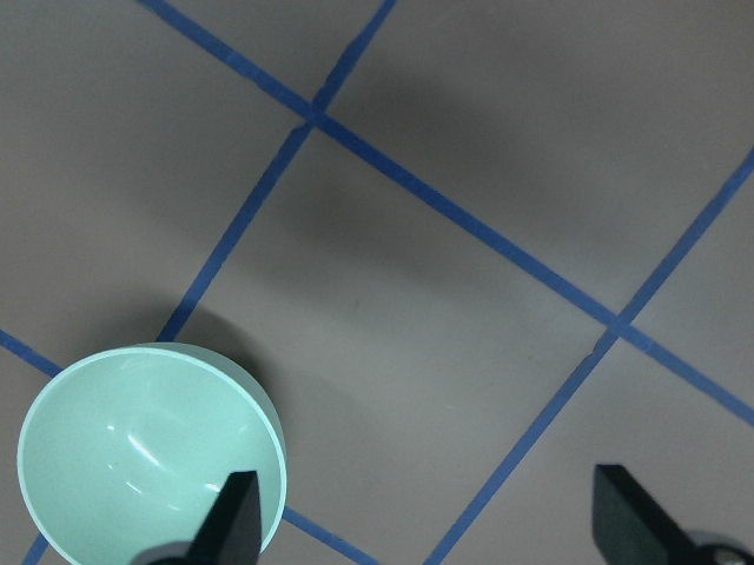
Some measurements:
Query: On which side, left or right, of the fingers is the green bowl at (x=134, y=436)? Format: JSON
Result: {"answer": "left"}
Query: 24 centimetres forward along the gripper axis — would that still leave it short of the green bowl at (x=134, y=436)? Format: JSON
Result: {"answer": false}
